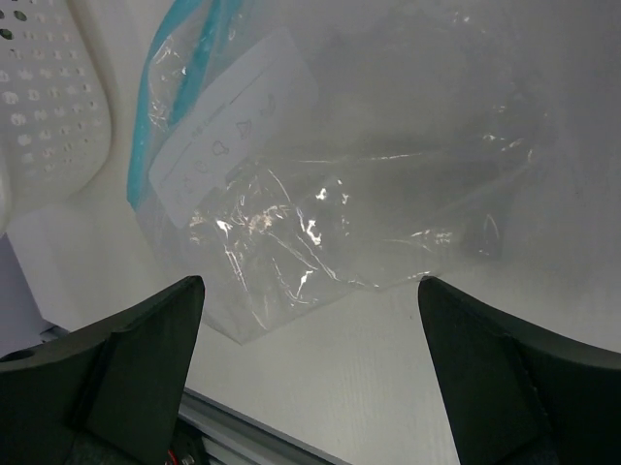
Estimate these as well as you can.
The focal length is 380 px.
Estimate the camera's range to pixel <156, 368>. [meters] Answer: about 0.106 m
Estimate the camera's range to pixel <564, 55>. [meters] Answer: about 0.121 m
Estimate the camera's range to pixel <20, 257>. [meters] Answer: about 0.535 m
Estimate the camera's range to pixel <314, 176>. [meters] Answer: about 0.193 m
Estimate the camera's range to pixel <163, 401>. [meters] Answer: about 0.110 m
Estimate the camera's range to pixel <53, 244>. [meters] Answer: about 0.444 m
